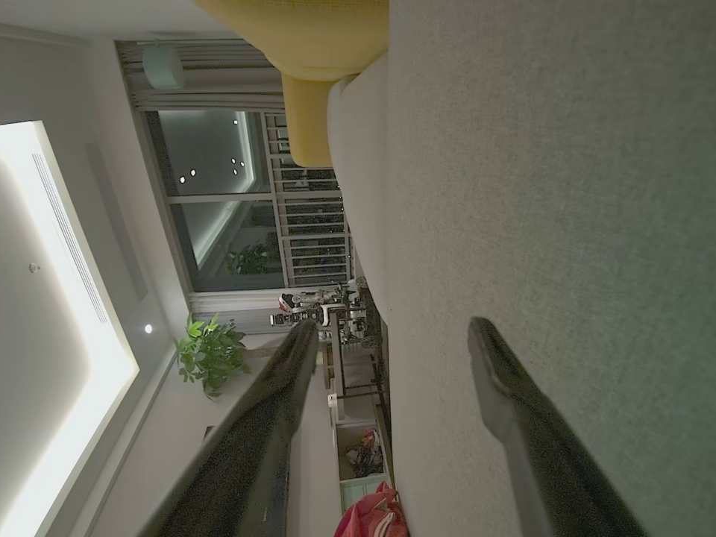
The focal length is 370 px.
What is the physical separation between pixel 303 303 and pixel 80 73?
2727 millimetres

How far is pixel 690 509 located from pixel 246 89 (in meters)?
3.992

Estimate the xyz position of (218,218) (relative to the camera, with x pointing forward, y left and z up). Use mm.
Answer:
(4352, 1575, 560)

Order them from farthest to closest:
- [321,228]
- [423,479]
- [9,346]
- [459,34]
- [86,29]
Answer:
1. [321,228]
2. [86,29]
3. [9,346]
4. [423,479]
5. [459,34]

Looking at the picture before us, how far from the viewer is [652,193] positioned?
0.096m

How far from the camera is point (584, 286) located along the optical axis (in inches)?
4.80

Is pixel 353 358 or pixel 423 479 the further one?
pixel 353 358

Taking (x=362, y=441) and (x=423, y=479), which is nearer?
(x=423, y=479)

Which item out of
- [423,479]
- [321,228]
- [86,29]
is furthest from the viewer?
[321,228]

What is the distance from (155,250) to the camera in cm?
402.4

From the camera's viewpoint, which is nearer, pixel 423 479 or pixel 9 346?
pixel 423 479

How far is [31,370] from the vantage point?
2549mm

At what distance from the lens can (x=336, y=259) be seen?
459.3 centimetres

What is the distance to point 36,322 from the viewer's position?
8.708 feet

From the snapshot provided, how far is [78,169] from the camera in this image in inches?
127.22

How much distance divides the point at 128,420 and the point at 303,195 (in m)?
2.765

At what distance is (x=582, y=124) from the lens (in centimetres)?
11.7

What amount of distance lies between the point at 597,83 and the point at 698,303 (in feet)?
0.232

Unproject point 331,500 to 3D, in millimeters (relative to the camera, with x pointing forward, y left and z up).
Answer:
(2528, 194, -1673)

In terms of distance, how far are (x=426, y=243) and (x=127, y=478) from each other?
350.9 cm

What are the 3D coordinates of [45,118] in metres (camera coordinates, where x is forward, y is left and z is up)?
(2.913, 2.323, 1.110)

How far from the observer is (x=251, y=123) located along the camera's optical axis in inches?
155.64

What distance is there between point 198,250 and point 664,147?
4821mm
